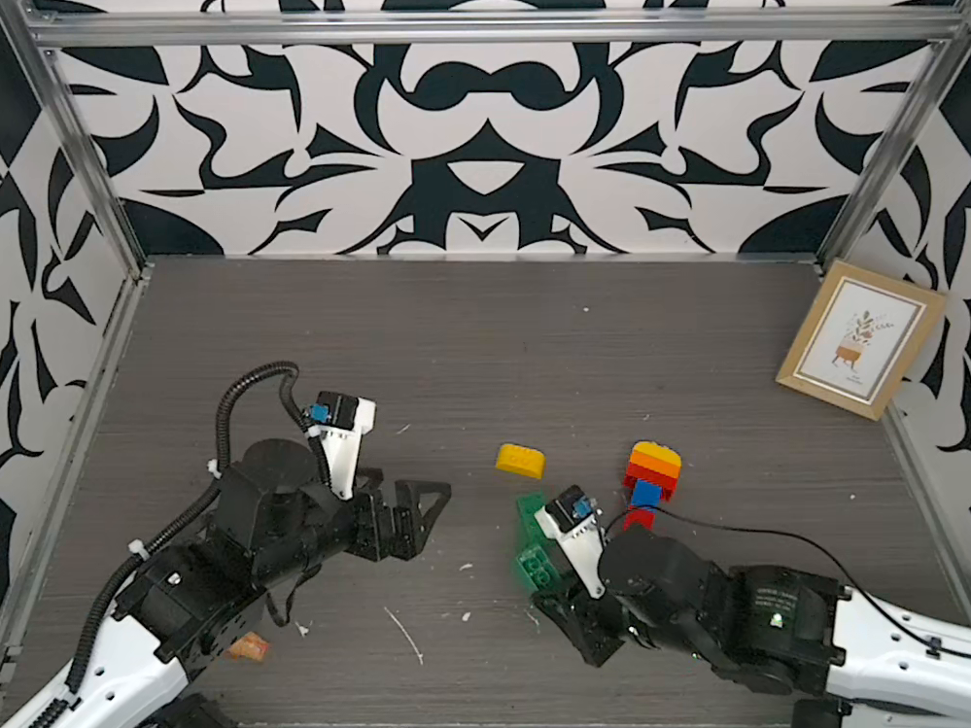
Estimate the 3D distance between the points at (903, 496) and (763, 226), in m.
0.478
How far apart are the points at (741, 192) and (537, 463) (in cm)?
56.6
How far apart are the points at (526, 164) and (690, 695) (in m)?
0.753
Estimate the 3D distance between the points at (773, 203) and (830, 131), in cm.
14.0
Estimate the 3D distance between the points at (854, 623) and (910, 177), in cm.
82.0
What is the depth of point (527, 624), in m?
0.864
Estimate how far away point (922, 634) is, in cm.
49.3
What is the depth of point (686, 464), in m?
0.985
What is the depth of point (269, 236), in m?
1.235
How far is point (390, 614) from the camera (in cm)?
86.9
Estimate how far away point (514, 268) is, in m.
1.262
